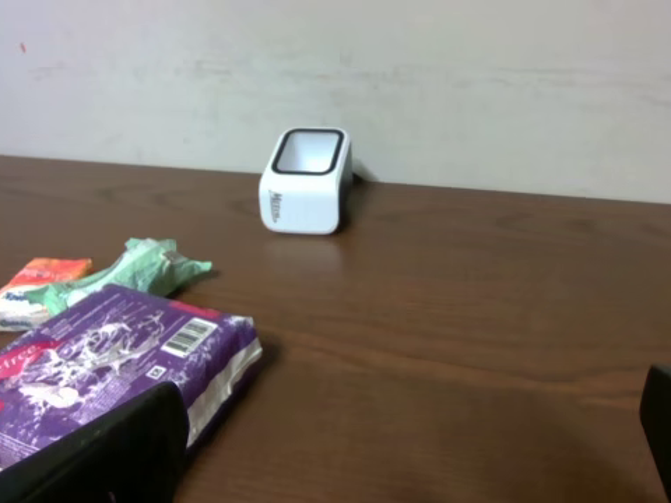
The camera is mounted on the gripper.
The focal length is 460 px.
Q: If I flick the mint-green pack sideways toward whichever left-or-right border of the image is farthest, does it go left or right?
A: Right
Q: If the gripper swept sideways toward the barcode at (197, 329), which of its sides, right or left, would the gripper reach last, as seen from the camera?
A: Left
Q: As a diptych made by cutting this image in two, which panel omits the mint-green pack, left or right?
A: Right
